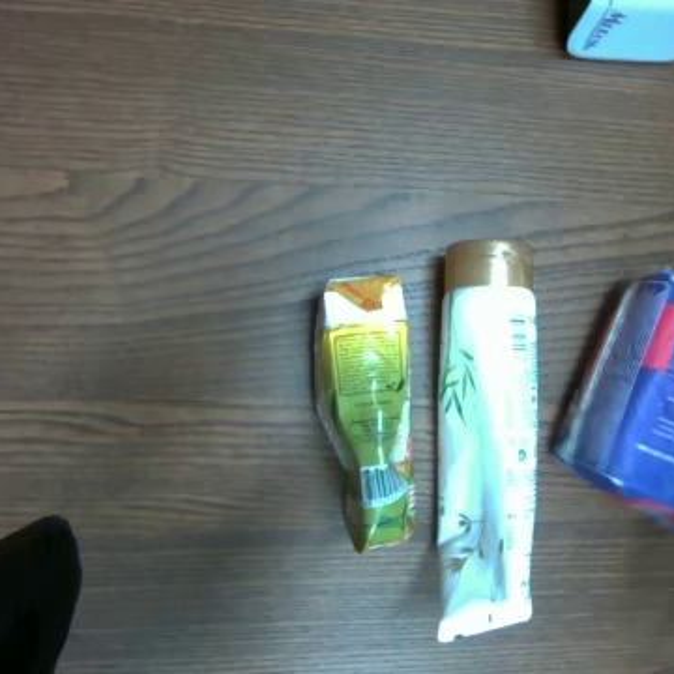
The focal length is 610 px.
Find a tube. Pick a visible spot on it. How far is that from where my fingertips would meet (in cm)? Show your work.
Where the fingertips would meet: pixel (379, 554), depth: about 9.5 cm
Tube: pixel (489, 326), depth: about 30.7 cm
Ahead = object depth - fingertip depth = 30.7 - 9.5 = 21.2 cm
Right of the fingertips: about 5.3 cm
Down from the fingertips: about -4.0 cm
Distance = sqrt(ahead^2 + right^2 + down^2) = sqrt(21.2^2 + 5.3^2 + (-4.0)^2) = 22.2 cm
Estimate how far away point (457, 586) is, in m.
0.302
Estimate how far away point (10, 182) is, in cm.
32.1
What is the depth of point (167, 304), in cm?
33.1
